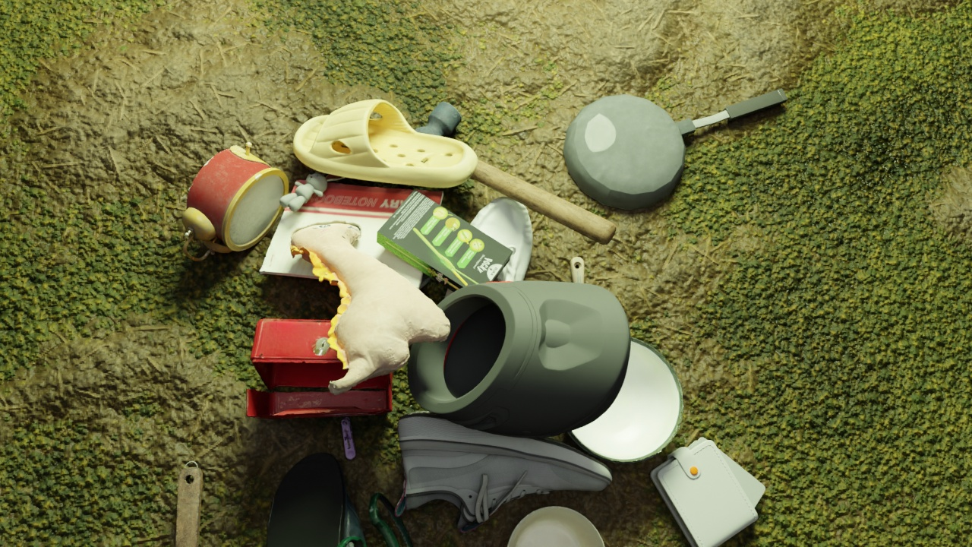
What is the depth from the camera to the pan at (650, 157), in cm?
101.1
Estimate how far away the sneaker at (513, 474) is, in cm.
82.1
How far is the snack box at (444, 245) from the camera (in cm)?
85.9
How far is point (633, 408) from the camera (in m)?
0.83
